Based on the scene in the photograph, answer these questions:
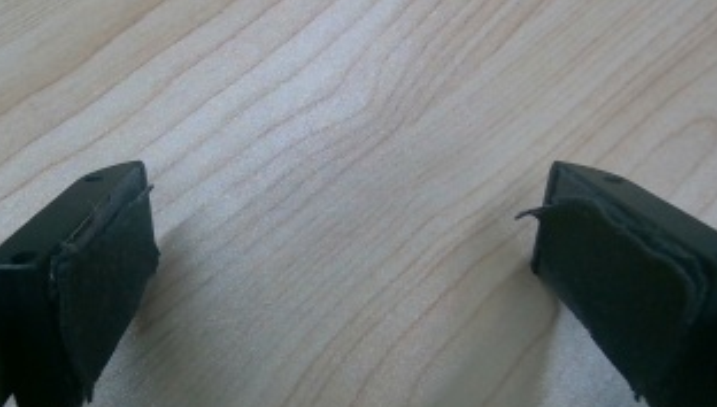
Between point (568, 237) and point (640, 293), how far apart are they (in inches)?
0.65

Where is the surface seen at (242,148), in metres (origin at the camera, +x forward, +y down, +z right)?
(0.113, -0.013, -0.027)

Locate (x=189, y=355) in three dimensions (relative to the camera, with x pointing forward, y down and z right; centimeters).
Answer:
(9.3, 2.9, -3.3)

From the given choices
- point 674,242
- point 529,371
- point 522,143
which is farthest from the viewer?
point 522,143

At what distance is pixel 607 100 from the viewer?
0.418 ft

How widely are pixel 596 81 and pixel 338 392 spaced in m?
0.098

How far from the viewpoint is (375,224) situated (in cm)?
10.8

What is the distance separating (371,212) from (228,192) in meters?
0.032

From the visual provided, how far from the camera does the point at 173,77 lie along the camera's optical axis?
12.0 centimetres

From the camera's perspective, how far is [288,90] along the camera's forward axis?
12.1cm

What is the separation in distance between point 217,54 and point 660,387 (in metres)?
0.112

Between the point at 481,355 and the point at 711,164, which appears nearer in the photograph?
the point at 481,355

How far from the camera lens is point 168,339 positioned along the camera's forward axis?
0.094m

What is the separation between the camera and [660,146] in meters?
0.123

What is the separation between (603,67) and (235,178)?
0.315 feet

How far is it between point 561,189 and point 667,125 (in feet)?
0.183

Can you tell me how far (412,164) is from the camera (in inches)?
4.54

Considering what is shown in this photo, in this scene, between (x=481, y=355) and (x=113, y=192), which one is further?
(x=481, y=355)

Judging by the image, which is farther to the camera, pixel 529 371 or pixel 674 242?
pixel 529 371

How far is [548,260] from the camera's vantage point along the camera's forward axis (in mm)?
97

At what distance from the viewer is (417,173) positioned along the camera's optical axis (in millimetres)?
114

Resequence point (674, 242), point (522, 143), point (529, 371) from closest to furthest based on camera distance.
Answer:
point (674, 242), point (529, 371), point (522, 143)

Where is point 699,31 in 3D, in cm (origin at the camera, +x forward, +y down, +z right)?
(14.0, -4.5, 8.9)
